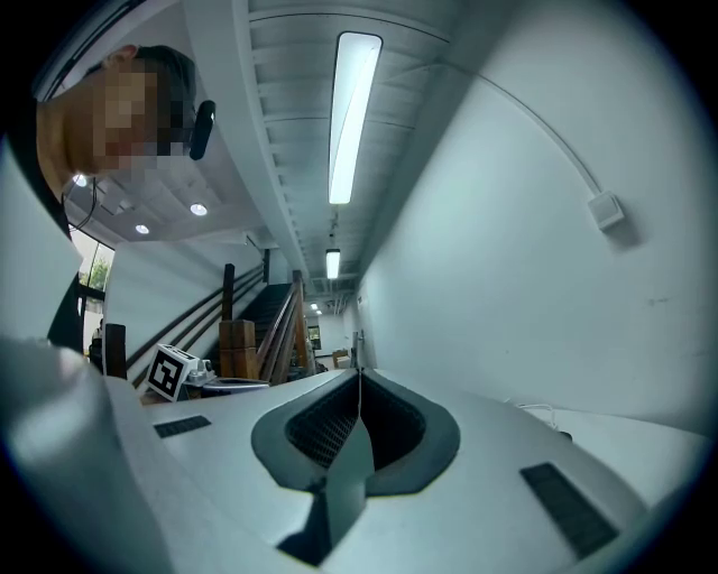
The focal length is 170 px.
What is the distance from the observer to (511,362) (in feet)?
1.82

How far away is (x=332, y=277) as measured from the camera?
336.4cm

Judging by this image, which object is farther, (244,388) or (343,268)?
(343,268)

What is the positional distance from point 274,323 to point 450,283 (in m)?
1.55

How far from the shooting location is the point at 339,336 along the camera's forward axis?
14.519 ft

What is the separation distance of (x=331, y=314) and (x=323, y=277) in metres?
1.31

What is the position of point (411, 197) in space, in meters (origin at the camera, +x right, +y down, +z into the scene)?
(0.423, -0.746, 1.293)

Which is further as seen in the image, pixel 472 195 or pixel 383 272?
pixel 383 272

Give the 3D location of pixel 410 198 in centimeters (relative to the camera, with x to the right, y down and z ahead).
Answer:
(41.9, -74.7, 131.5)

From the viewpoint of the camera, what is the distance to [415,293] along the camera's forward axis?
1.41 meters

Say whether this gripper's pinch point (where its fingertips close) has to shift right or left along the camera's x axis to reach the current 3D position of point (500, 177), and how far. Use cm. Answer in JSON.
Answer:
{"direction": "right", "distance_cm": 59.9}

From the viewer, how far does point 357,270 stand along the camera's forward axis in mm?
3672

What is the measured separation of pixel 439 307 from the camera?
1093 mm

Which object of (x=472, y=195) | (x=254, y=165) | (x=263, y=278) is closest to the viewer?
(x=472, y=195)

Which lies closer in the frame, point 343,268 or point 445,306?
point 445,306

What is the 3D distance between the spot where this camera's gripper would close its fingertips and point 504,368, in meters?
0.87

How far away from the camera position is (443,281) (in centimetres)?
102.6

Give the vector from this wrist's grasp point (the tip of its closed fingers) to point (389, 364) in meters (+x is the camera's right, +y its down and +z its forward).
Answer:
(0.408, 1.026, 2.087)

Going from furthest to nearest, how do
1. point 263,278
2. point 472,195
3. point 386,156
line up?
1. point 263,278
2. point 386,156
3. point 472,195

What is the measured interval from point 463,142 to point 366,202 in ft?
4.48

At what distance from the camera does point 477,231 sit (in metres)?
0.71

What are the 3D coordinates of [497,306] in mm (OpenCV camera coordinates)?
(617, 90, 640)

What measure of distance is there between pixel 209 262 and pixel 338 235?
232.4 cm

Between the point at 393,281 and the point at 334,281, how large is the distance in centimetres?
225.3

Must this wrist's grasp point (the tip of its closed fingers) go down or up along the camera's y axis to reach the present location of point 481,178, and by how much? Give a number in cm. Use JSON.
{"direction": "up", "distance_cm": 56.2}

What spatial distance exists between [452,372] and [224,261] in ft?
12.92

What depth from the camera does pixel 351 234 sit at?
2554mm
